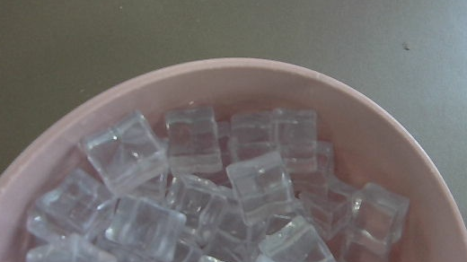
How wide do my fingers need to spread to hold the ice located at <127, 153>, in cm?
Best guess: 2.5 cm.
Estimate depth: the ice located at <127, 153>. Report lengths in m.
The camera is 0.159 m from the ice located at <127, 153>.
